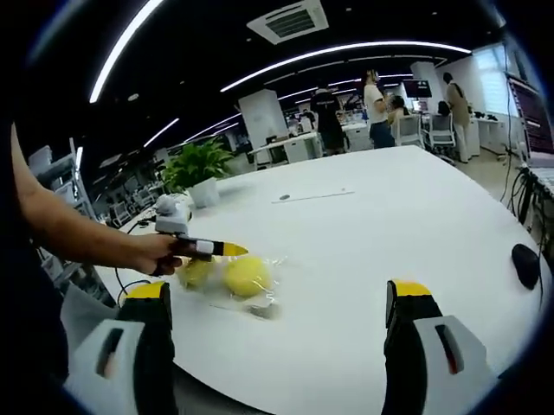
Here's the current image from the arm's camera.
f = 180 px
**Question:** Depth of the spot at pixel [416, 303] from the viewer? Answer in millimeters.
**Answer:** 62 mm

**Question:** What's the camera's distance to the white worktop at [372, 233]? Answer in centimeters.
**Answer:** 34 cm

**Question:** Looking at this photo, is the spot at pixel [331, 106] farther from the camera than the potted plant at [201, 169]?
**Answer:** yep

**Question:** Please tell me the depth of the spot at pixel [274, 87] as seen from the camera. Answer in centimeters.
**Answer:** 482 cm

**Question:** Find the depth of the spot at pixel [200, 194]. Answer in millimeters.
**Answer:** 828 mm

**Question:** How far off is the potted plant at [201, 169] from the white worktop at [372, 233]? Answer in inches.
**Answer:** 30 in

